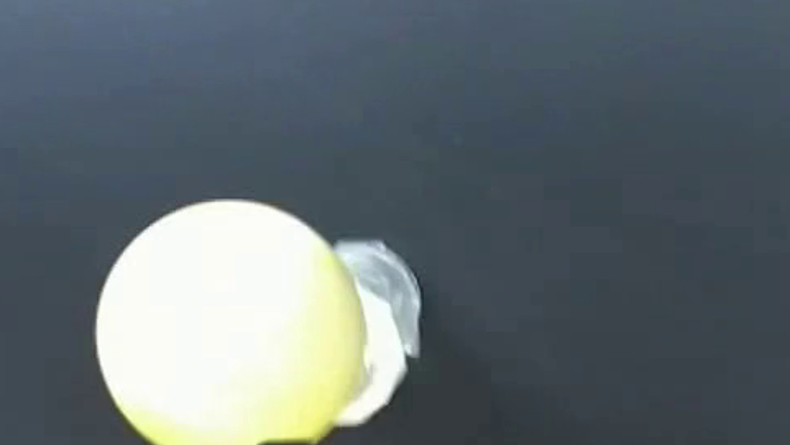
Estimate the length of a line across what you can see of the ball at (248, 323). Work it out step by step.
Physical size ≈ 7.3 cm
Opposite edges: (103, 379), (354, 284)
Size in pixels = √((354 − 103)² + (379 − 284)²) = 268 px
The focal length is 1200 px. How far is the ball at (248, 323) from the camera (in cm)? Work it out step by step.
Distance from the camera = focal length × physical size ÷ size in pixels = 1200 × 7.3 ÷ 268 = 32.7 cm
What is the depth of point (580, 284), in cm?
46.7
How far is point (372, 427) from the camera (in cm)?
50.2
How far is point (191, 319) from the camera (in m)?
0.317
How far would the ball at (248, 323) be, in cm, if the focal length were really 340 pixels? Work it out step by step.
Distance from the camera = focal length × physical size ÷ size in pixels = 340 × 7.3 ÷ 268 = 9.3 cm
